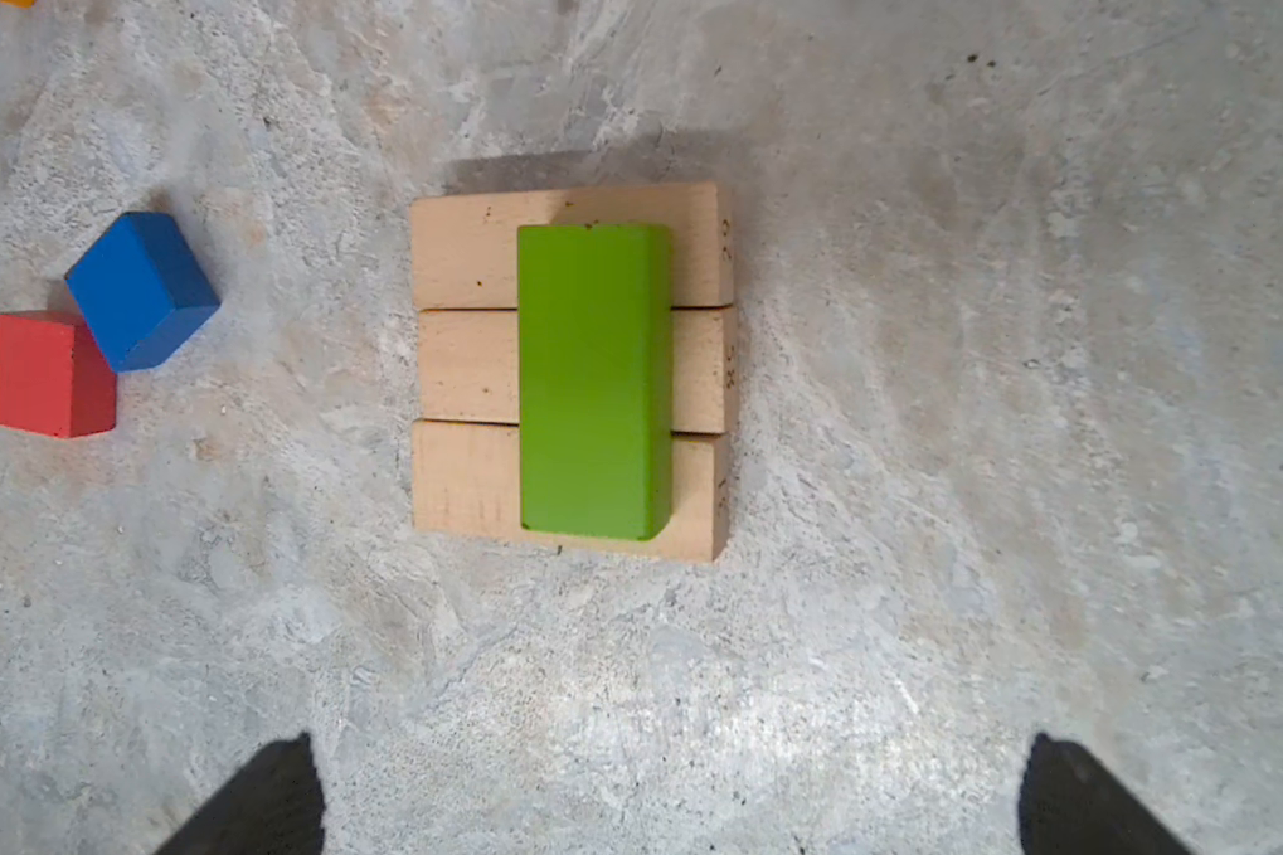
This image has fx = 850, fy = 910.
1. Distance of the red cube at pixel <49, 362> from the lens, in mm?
about 237 millimeters
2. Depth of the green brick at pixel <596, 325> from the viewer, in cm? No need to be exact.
about 17 centimeters
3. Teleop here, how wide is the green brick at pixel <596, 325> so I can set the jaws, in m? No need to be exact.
about 0.03 meters
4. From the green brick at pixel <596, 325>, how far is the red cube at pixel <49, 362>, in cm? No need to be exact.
about 17 centimeters
